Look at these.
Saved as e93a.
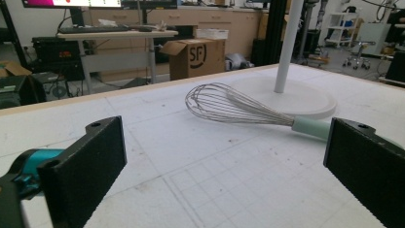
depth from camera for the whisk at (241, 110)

Approximately 0.376 meters

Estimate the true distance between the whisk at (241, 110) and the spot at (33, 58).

Approximately 2.821 meters

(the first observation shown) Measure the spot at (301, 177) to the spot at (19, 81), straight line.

Approximately 1.661 meters

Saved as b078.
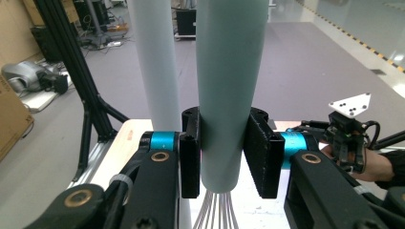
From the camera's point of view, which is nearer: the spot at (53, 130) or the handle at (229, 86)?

The handle at (229, 86)

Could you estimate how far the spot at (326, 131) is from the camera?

Approximately 0.406 meters

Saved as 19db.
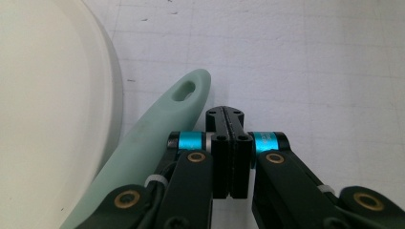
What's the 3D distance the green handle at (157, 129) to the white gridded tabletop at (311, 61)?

Approximately 0.100 meters

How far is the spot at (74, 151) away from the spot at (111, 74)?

Approximately 0.043 meters

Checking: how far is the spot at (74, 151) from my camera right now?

Approximately 0.101 meters

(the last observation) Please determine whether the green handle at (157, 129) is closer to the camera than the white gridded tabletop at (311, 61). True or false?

True

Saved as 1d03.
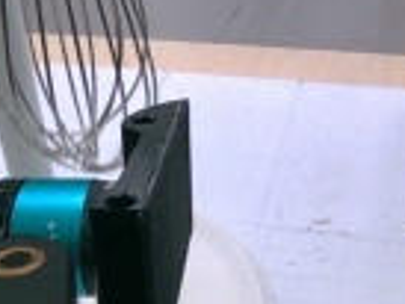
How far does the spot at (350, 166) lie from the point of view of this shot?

Approximately 0.459 meters

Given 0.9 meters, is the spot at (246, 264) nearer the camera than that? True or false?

True

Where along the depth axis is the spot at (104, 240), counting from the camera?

Approximately 0.077 meters

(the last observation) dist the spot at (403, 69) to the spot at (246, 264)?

Approximately 0.327 meters

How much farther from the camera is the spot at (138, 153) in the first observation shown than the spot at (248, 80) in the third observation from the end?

0.174 meters

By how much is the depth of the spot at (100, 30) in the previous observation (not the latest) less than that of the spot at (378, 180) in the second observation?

0.284 meters

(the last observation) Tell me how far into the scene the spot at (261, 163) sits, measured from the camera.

Approximately 0.469 meters

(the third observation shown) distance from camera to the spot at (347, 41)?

Approximately 0.127 meters

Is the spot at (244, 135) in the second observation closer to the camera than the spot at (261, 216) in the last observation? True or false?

True

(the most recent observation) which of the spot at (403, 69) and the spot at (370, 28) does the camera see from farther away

The spot at (370, 28)

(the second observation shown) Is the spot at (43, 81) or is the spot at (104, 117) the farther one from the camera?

The spot at (43, 81)

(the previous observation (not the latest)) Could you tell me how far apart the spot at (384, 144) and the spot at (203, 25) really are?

Approximately 0.123 meters

